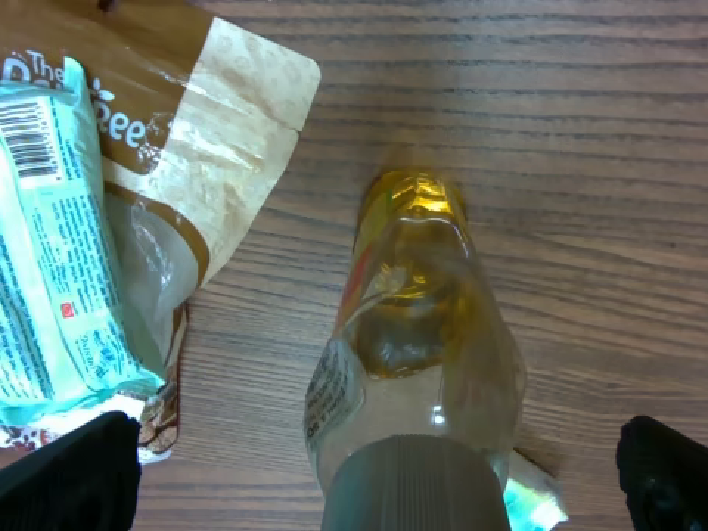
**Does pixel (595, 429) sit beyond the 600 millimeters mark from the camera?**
No

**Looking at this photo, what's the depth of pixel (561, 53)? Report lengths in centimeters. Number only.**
17.6

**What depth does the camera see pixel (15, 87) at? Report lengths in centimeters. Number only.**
17.1

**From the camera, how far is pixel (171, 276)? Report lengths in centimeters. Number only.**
20.4

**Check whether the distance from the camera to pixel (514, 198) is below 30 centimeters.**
Yes

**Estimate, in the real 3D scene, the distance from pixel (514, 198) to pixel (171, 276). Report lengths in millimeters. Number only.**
147

